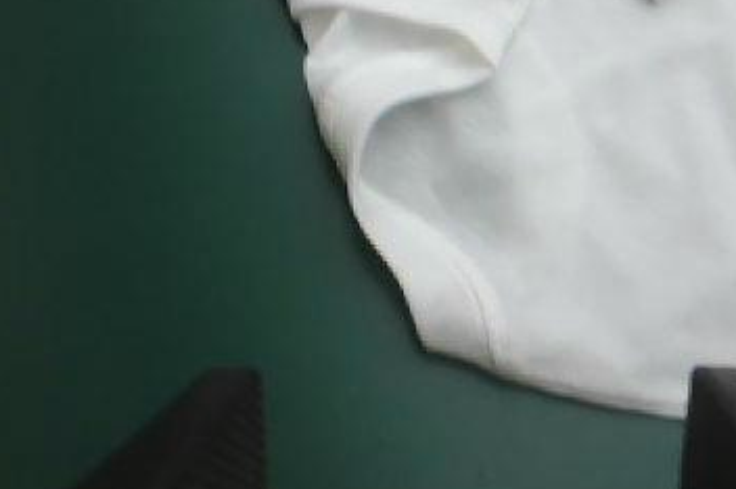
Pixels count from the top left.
How far is the white T-shirt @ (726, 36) from where the picture was taken?

roughly 37.9 cm

Is the white T-shirt on the gripper's right or left side?

right

